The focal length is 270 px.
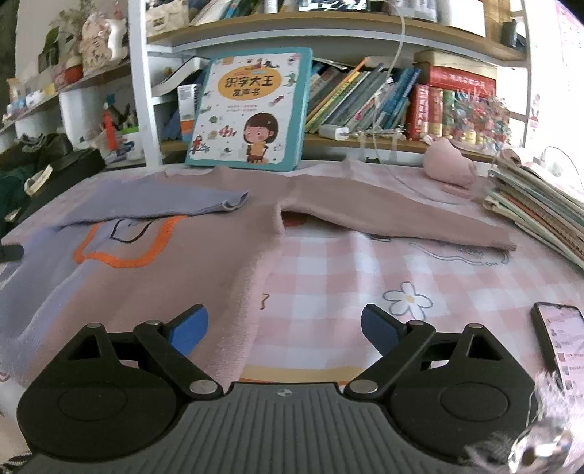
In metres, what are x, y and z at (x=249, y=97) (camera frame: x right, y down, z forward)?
(-0.071, -0.301, 0.505)

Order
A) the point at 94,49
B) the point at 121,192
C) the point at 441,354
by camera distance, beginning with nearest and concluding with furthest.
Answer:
the point at 441,354 < the point at 121,192 < the point at 94,49

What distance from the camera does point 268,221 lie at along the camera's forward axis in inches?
11.60

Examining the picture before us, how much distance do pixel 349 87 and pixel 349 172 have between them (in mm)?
254

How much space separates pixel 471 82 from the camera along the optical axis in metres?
0.465

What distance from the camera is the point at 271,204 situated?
336 mm

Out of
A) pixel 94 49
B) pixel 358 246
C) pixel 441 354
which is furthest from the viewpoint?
pixel 94 49

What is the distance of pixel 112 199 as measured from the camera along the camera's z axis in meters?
0.374

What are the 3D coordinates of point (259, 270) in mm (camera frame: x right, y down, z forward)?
(-20, 23, 228)

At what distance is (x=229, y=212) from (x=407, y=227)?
0.692 ft

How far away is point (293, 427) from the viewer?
0.145 ft

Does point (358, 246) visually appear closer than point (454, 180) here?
Yes

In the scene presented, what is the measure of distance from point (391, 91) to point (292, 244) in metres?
0.497

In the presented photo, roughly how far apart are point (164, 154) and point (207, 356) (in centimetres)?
61.5

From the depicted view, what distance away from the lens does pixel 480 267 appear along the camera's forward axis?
23.0cm

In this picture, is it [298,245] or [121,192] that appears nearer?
[298,245]

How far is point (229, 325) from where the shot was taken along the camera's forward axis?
18.1 centimetres

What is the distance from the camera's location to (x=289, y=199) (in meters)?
0.356

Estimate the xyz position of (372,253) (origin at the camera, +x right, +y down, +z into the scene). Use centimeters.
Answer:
(8.8, 1.0, 26.0)

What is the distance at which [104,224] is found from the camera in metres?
0.315

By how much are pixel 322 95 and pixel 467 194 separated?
1.272 feet

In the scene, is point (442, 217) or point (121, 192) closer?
point (442, 217)

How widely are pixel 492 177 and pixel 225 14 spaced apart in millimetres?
673
